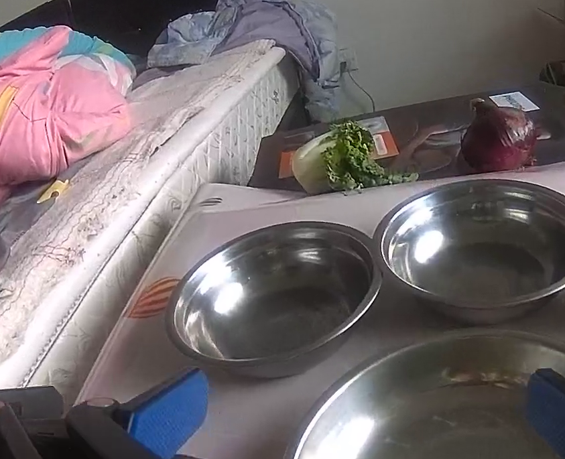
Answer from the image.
> please estimate depth for the spot at (414, 416)
In inches, please.
About 10.7 inches.
> please estimate depth for the spot at (191, 27)
In inches, please.
About 59.9 inches.
> please estimate depth for the spot at (21, 129)
In inches, please.
About 28.8 inches.
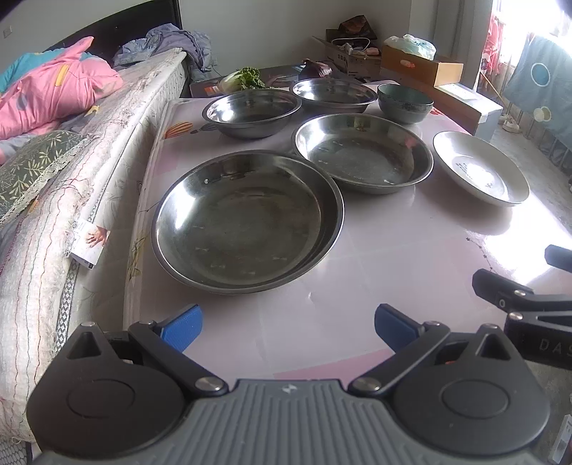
> please estimate depth for the spot at (231, 118)
In inches, please.
About 16.8 inches.
> please estimate depth for the spot at (329, 200)
In inches, please.
About 10.6 inches.
> please estimate depth for the spot at (243, 360)
In inches, please.
About 7.9 inches.
